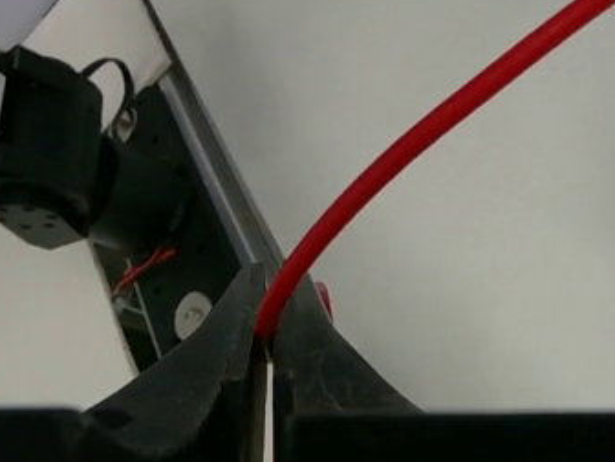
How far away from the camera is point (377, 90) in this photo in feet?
1.279

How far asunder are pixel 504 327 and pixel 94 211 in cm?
22.7

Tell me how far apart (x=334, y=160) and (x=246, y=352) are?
30.5 cm

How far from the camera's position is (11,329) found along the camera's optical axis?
53.7cm

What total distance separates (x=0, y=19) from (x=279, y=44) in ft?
1.091

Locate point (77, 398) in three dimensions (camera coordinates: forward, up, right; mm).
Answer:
(466, -106, -147)

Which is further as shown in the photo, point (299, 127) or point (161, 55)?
point (161, 55)

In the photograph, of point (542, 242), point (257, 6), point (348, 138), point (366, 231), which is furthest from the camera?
point (257, 6)

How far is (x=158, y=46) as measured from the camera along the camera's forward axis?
1.710 ft

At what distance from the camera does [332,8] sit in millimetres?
428

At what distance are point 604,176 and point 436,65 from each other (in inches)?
4.30

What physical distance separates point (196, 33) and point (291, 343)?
17.28 inches

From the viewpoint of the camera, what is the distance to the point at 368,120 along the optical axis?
1.272 ft

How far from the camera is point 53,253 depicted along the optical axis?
529 mm

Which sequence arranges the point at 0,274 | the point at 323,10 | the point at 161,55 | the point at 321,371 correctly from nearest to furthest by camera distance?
the point at 321,371 < the point at 323,10 < the point at 161,55 < the point at 0,274

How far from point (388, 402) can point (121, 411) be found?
28 mm

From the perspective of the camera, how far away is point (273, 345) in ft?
0.327

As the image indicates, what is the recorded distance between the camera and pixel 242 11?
1.575 feet

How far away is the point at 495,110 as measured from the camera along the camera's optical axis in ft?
1.124

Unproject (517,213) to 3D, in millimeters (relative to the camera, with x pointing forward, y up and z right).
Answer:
(322, 8, 93)

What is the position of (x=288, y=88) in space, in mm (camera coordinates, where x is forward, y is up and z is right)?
(432, 86, -12)

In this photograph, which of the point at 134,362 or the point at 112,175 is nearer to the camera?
the point at 112,175

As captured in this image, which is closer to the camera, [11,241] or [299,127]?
[299,127]
